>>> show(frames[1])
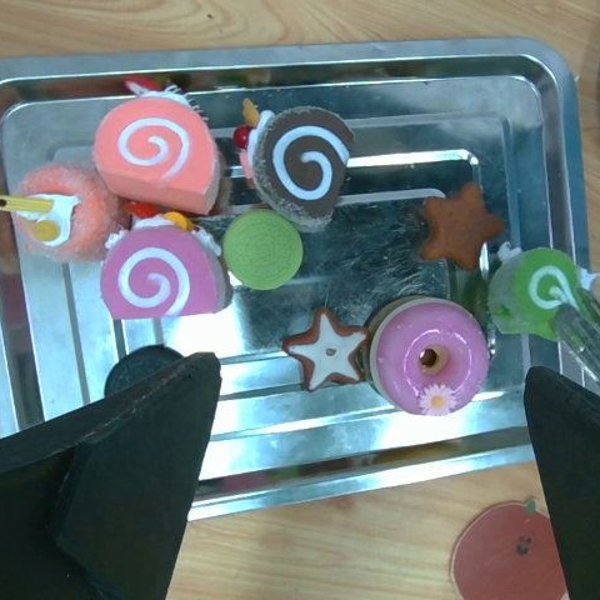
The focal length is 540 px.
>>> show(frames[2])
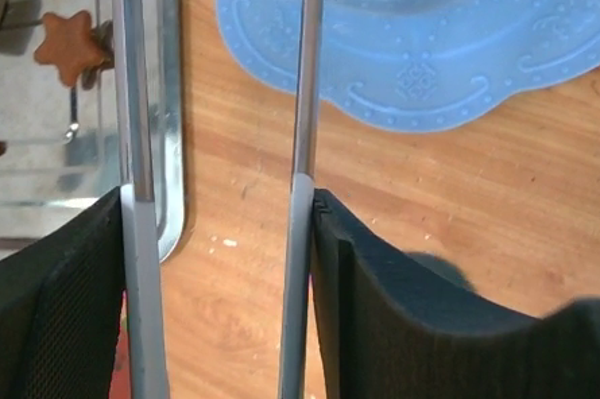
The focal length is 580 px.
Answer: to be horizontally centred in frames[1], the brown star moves left.
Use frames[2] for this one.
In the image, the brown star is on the left.
